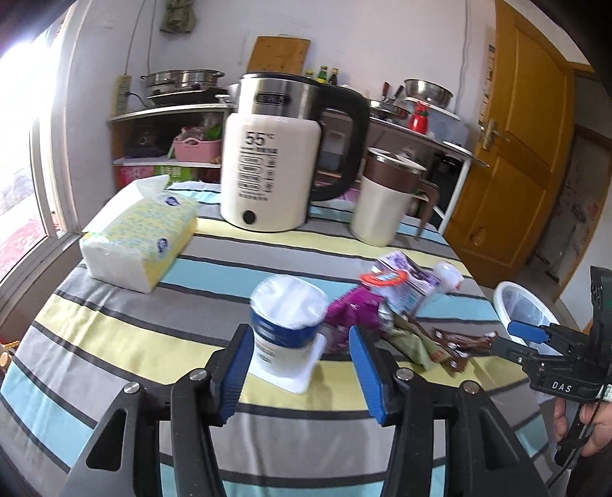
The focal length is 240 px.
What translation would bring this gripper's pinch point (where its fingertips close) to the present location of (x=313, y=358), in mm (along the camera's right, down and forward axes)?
(8, 39, 49)

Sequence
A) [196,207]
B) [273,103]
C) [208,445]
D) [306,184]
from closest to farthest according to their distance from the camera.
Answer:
[208,445] → [273,103] → [196,207] → [306,184]

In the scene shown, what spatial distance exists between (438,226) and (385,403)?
1.168 meters

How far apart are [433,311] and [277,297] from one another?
20.4 cm

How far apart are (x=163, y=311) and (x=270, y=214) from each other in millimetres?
187

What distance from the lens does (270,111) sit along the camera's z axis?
23.8 cm

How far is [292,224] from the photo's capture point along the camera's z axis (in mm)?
337

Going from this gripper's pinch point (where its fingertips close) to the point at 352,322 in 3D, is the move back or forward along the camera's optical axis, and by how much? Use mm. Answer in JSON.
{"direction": "forward", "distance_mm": 41}

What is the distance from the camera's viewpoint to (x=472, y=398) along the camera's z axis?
55 mm

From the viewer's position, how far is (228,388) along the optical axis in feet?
0.243

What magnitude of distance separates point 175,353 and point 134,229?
125 mm

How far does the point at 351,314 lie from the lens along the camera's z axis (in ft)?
0.567

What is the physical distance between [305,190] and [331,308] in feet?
0.643

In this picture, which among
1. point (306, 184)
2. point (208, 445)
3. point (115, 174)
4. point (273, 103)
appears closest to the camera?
point (208, 445)

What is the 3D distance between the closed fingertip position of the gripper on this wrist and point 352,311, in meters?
0.057

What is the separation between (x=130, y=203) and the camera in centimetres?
20.0

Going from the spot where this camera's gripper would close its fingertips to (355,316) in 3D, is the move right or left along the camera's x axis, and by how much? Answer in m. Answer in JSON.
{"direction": "right", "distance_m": 0.039}

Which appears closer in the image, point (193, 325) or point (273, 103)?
point (193, 325)

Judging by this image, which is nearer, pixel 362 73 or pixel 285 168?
pixel 285 168

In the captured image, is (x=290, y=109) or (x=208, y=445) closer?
(x=208, y=445)

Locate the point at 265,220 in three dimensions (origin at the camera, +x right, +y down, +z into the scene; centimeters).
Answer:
(-5.2, -6.3, 31.4)

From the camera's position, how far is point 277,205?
307 mm

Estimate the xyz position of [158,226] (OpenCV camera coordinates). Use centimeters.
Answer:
(-14.8, -4.2, 20.5)

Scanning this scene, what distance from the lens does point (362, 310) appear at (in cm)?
17.3

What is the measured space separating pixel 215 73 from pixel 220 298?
1.159 metres

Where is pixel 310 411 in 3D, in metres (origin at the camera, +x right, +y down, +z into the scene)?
(0.005, 0.101, 0.142)

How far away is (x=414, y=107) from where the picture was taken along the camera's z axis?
76.3 centimetres
